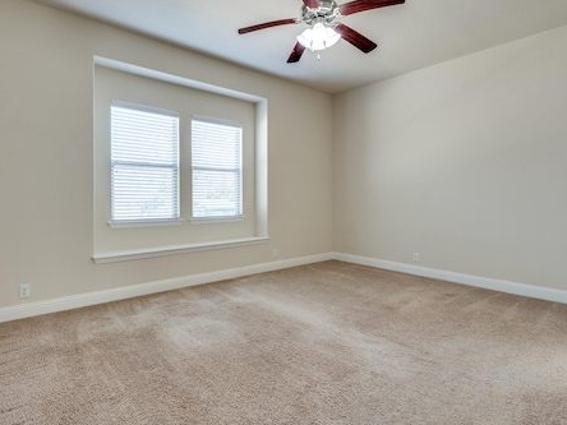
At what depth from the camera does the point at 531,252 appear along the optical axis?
418cm

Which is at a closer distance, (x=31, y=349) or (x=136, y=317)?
(x=31, y=349)

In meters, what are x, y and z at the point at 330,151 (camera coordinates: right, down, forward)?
(0.85, -1.17, 6.24)

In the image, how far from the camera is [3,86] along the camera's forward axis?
9.36 feet

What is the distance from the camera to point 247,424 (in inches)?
69.7

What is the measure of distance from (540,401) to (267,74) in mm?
4756

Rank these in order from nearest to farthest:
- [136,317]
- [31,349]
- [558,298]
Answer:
[31,349] < [136,317] < [558,298]

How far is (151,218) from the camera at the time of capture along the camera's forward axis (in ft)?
13.8

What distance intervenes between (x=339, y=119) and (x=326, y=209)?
170 centimetres

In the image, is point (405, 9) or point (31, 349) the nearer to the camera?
point (31, 349)

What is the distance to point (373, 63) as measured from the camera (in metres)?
4.68

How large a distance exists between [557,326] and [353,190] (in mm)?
3314

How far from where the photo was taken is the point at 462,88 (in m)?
4.63

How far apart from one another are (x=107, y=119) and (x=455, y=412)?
4.18 metres

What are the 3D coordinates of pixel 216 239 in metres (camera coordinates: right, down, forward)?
(-1.03, 0.39, 4.96)

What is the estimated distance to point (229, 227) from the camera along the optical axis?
202 inches

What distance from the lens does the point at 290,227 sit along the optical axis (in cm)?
564

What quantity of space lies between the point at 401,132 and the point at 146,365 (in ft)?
15.5

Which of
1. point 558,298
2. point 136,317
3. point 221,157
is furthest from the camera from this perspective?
point 221,157

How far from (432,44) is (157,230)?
4212mm

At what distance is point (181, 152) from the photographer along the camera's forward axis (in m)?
4.47

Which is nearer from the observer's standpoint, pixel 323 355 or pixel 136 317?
pixel 323 355

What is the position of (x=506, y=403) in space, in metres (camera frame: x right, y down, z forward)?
(1.26, 1.09, 2.05)
